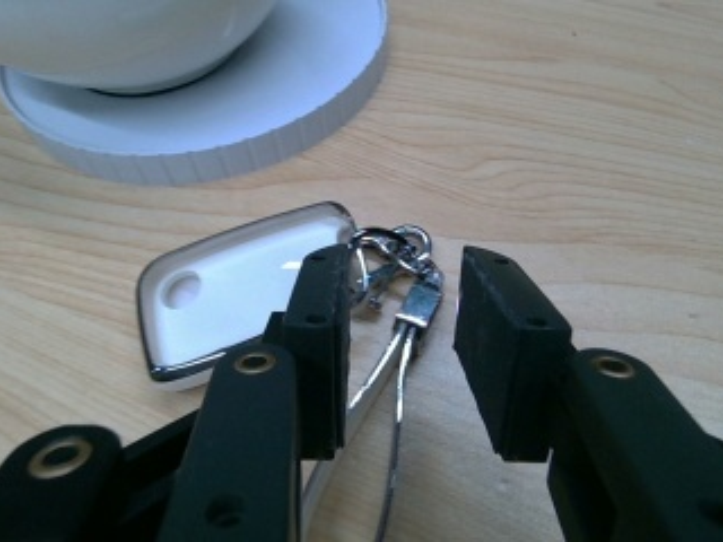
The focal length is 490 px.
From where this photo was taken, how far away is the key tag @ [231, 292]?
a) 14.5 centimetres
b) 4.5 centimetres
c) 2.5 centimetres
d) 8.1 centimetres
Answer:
a
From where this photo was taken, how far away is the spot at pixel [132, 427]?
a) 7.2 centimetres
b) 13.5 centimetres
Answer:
b
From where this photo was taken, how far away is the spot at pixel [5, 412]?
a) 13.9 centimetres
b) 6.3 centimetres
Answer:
a
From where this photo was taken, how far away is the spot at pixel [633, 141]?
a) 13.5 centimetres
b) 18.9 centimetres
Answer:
b
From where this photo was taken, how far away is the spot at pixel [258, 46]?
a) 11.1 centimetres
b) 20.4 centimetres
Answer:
b
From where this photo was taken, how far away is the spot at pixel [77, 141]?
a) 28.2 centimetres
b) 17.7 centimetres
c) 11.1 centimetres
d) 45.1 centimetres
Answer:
b
